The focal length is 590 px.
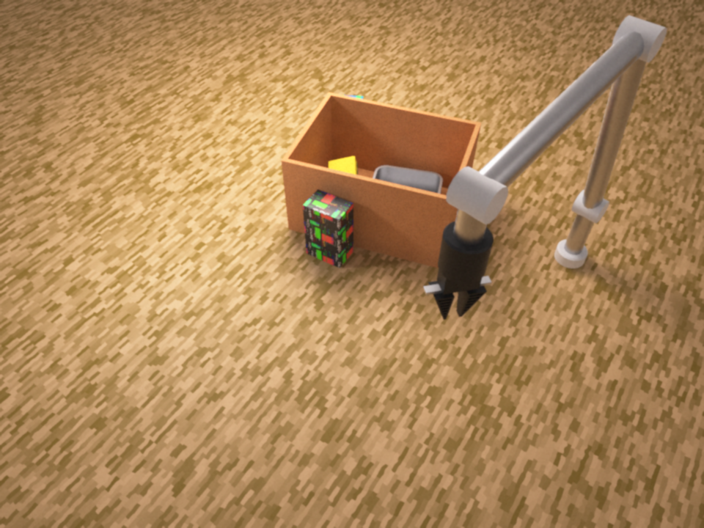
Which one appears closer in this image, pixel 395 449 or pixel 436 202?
pixel 395 449

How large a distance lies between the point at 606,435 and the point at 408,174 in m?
0.795

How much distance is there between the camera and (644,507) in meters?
1.046

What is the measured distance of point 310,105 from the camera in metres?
1.880

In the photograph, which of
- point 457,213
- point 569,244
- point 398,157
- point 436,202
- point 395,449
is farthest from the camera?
point 398,157

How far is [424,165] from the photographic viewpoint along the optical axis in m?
1.580

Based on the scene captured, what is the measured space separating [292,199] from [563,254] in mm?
661

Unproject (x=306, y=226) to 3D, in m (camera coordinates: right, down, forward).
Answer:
(-0.107, -0.088, 1.375)

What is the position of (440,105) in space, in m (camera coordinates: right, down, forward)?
(0.282, -0.506, 1.883)

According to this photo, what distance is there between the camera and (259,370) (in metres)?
1.228

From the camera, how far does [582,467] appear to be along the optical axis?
1.093 metres

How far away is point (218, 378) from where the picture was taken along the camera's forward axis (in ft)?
3.991

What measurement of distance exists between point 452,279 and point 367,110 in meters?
0.801

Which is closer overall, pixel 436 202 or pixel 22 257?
pixel 436 202

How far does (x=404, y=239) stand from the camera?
1.389 m

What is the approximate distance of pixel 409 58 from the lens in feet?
6.814

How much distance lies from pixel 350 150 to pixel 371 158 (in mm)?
61

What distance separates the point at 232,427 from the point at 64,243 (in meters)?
0.692

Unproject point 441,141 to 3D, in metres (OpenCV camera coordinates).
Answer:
(0.228, -0.312, 1.509)

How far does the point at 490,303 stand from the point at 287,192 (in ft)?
1.772

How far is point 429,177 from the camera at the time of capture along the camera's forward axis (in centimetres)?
157.0

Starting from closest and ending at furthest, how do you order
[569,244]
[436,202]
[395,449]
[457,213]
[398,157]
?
[457,213] → [395,449] → [436,202] → [569,244] → [398,157]
